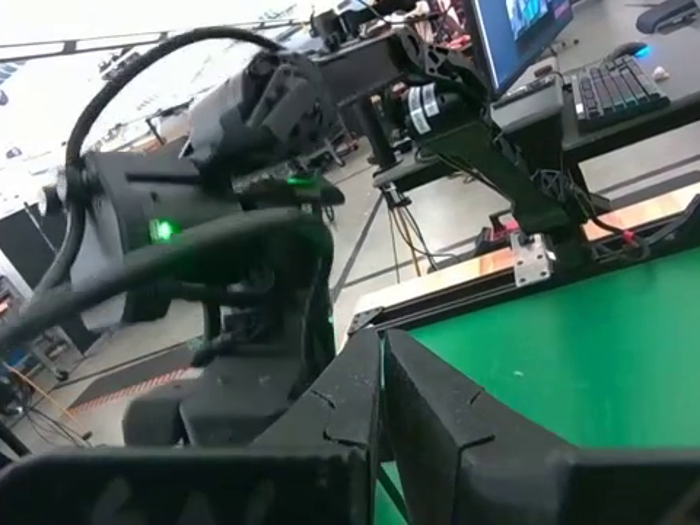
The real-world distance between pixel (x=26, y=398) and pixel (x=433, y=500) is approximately 4264 millimetres.
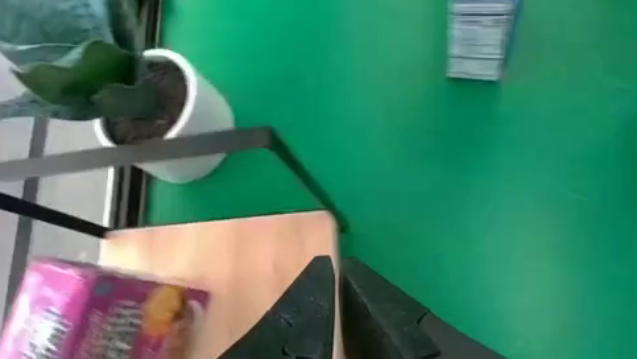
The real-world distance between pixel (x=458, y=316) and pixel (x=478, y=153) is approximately 123 millimetres.
